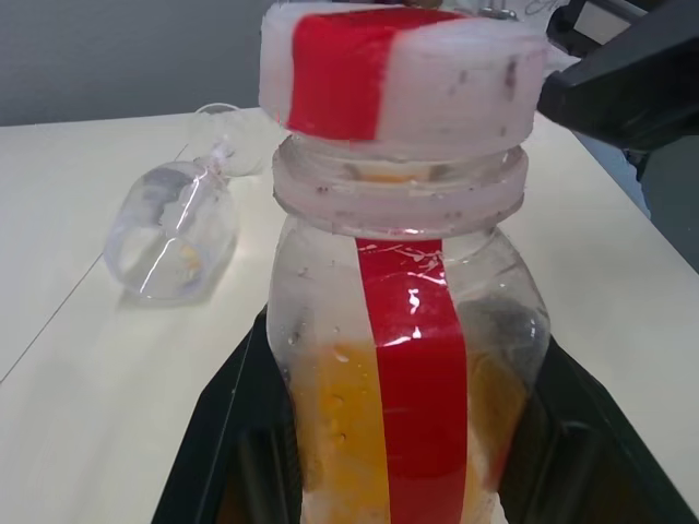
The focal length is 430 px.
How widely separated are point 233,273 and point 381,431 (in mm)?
245

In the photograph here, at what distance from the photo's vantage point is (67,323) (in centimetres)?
26.8

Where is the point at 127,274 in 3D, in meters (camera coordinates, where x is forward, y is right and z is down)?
(0.295, -0.154, 0.009)

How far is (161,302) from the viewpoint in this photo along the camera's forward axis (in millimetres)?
274

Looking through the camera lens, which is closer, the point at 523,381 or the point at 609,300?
the point at 523,381

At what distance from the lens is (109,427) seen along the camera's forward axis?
0.21 metres

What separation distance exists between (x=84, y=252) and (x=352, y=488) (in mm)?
326

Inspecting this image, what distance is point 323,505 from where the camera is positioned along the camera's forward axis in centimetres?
7.1

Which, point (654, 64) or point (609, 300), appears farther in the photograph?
point (609, 300)

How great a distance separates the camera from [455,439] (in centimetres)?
6.2

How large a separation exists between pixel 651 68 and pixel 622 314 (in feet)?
0.65

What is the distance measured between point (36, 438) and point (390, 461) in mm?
221

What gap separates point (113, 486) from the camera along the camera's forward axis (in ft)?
0.61

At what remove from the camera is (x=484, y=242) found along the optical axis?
6.5 cm

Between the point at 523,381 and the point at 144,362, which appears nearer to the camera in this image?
the point at 523,381

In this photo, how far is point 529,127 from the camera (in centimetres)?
6.1

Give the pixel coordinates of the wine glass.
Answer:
(175, 228)

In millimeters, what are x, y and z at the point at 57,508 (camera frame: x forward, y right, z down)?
(180, -124, 104)
